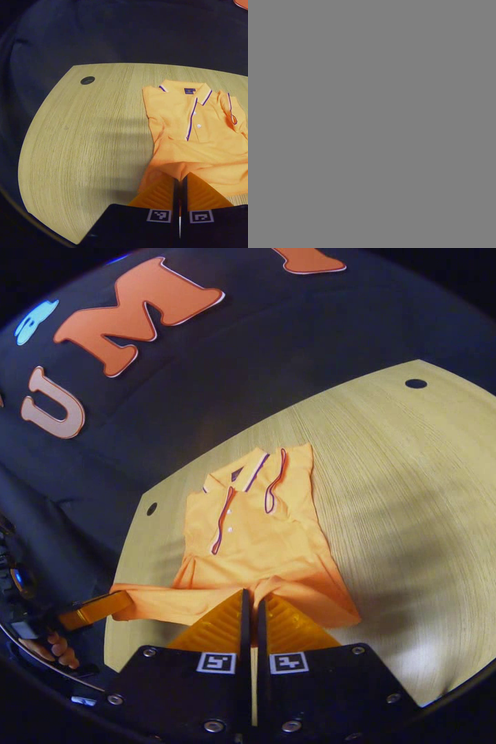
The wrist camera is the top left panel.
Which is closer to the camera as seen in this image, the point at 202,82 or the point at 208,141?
the point at 208,141

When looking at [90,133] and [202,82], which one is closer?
[90,133]

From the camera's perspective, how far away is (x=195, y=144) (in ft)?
0.869

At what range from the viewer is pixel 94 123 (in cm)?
35.6

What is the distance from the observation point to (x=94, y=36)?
0.457 m

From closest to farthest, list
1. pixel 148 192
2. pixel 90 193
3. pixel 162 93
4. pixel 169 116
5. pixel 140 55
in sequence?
pixel 148 192
pixel 90 193
pixel 169 116
pixel 162 93
pixel 140 55

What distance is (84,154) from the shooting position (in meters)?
0.302

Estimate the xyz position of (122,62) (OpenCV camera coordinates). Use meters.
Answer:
(-0.029, -0.313, 0.575)

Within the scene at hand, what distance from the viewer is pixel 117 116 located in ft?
1.188

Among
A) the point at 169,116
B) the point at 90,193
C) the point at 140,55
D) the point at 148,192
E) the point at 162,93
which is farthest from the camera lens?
the point at 140,55

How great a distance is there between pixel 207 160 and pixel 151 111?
7.66 inches

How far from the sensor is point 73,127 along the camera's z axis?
35.8 centimetres

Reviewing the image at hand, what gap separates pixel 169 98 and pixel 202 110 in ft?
0.343

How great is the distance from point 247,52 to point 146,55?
46.5cm

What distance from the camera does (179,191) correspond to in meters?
0.104

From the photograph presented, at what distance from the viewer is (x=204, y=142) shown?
265 mm

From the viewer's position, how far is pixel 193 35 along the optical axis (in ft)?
1.206

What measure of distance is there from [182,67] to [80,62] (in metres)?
0.506

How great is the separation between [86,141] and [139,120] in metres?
0.145

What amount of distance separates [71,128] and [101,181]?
0.573 feet

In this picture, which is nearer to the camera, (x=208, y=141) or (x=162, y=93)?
(x=208, y=141)

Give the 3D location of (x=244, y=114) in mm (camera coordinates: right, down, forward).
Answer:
(341, -27, 277)

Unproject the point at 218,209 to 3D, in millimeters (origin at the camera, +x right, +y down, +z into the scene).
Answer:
(51, 66, 56)
